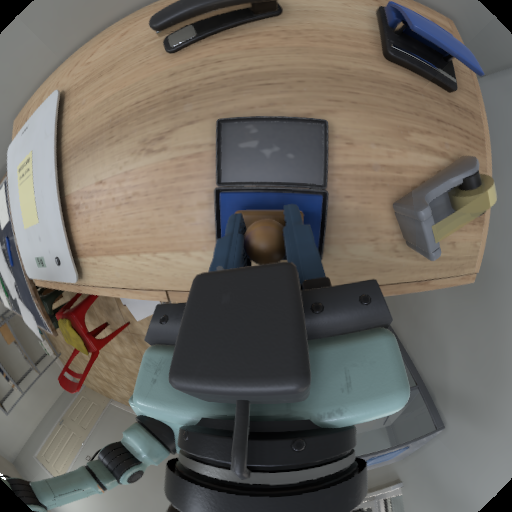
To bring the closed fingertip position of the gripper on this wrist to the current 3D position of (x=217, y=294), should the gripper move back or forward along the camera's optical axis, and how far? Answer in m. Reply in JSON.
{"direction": "back", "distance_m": 0.104}

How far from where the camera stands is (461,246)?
0.186m

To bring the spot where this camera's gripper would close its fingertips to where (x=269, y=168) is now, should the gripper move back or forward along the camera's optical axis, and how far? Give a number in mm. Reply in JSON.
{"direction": "forward", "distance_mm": 31}

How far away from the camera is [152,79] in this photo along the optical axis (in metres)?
0.159

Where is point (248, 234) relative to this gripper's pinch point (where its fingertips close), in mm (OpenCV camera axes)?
(-12, 11, -27)

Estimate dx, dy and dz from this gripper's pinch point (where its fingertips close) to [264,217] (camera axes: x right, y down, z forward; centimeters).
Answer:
(0.0, -0.9, 2.1)

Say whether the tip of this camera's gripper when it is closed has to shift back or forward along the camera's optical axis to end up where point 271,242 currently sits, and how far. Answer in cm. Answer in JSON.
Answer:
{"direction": "back", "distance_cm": 3.2}

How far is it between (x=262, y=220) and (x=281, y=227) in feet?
0.044

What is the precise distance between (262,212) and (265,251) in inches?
2.50

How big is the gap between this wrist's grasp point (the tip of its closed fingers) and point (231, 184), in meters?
0.066

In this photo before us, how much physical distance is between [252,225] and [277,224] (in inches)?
0.64

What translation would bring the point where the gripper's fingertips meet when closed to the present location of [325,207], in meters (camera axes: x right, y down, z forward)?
(0.059, -0.022, 0.028)

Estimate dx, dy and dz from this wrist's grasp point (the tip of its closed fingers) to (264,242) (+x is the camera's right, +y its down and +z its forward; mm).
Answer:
(-2, 17, -32)

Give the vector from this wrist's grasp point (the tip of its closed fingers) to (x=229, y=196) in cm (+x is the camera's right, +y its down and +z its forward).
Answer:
(-3.3, -3.3, 3.4)

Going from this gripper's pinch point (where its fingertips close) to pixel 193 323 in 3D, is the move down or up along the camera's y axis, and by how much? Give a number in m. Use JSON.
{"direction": "down", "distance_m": 0.041}

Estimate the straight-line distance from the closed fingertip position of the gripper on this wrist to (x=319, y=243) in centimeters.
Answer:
7.9

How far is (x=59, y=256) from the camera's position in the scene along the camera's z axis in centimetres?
24.5

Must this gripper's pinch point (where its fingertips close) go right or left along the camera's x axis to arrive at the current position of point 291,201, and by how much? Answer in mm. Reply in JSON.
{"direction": "right", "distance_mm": 26}

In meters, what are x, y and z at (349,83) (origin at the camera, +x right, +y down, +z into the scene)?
(0.099, -0.182, 0.145)

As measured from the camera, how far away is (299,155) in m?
0.180
